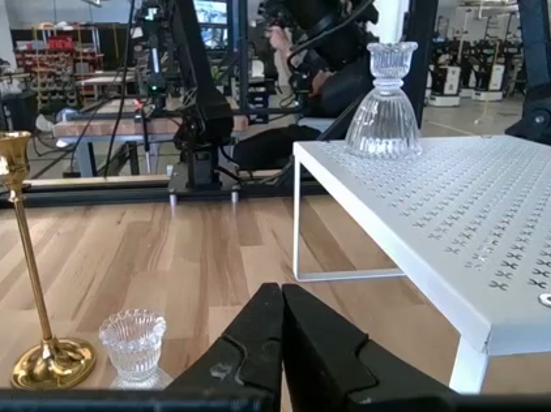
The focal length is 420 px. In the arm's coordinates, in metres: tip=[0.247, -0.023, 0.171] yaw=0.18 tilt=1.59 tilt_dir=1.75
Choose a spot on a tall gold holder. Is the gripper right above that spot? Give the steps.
Tall gold holder: at (55, 364)
Spot straight below the gripper: below the picture
Offset right in the picture ≈ -0.166 m
Offset up in the picture ≈ 0.194 m
Picture right, in the arm's axes = (cos(yaw), sin(yaw)) = (cos(0.18), sin(0.18)) = (0.984, 0.179)
Picture up, in the arm's axes = (-sin(yaw), cos(yaw)) = (-0.179, 0.984)
Move = offset right · picture right + offset up · picture up = -0.166 · (0.984, 0.179) + 0.194 · (-0.179, 0.984) = (-0.198, 0.161) m
Goal = tip + move = (0.247, -0.023) + (-0.198, 0.161) = (0.049, 0.138) m
Length of the move = √((-0.198)² + 0.161²) = 0.255 m
Lined up (within 0.02 m)? 0.255 ≥ 0.02, so no
